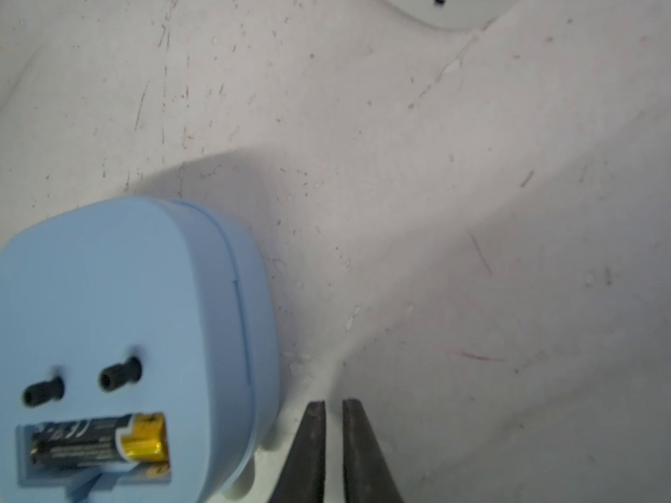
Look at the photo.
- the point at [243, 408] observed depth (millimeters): 83
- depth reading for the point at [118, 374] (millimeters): 75
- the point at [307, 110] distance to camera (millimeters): 113
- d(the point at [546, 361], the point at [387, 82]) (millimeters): 100
